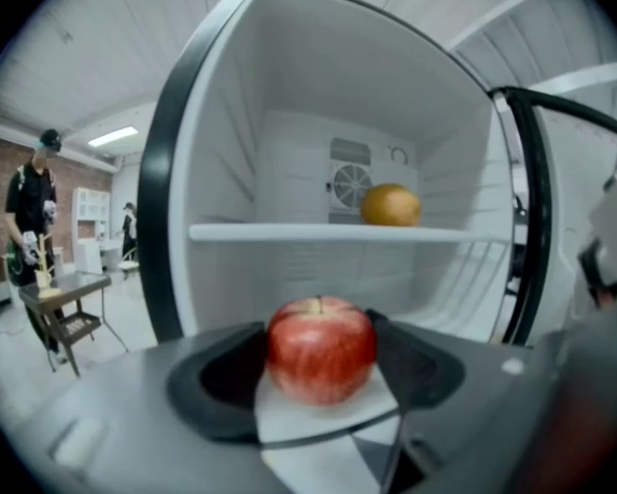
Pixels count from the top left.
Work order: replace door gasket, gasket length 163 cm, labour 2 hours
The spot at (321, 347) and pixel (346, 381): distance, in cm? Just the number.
2.8
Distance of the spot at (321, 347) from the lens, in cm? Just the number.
7.7
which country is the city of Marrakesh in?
Marrakesh is in Morocco.
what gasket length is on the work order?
The gasket length is 163 cm.
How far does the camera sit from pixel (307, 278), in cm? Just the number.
29.0
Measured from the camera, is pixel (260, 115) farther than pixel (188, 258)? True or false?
True
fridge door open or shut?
The fridge door is open.
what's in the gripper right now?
The gripper is holding a red apple.
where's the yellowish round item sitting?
It's on the white shelf inside the fridge.
